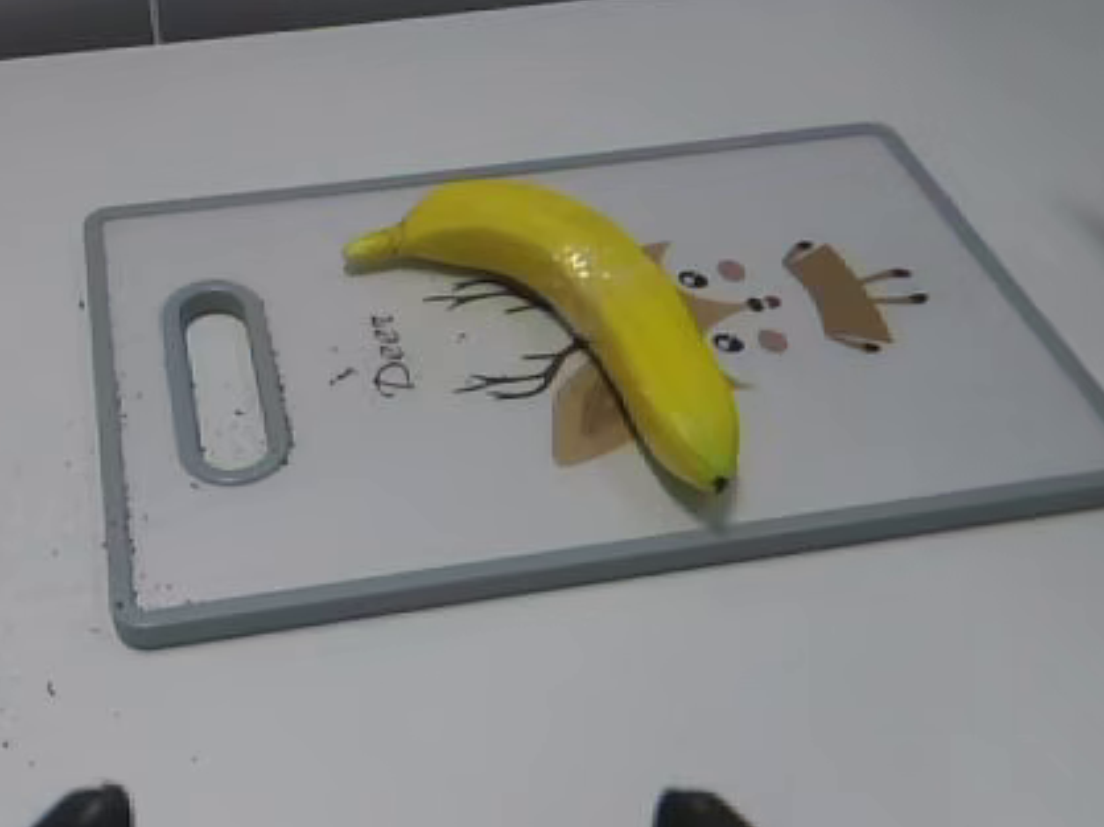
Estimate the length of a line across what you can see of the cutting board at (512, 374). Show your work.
Real span ~ 35.3 cm
Endpoints: (101, 431), (1027, 303)
Span in the image = sqrt((1027 - 101)**2 + (431 - 303)**2) = 935 px
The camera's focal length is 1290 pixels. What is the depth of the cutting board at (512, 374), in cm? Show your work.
Distance from the camera = focal length * real span / span in the image = 1290 * 35.3 / 935 = 48.7 cm
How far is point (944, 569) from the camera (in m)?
0.425
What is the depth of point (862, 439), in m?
0.456
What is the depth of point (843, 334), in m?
0.491
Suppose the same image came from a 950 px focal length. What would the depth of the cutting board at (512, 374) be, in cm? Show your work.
Distance from the camera = focal length * real span / span in the image = 950 * 35.3 / 935 = 35.9 cm
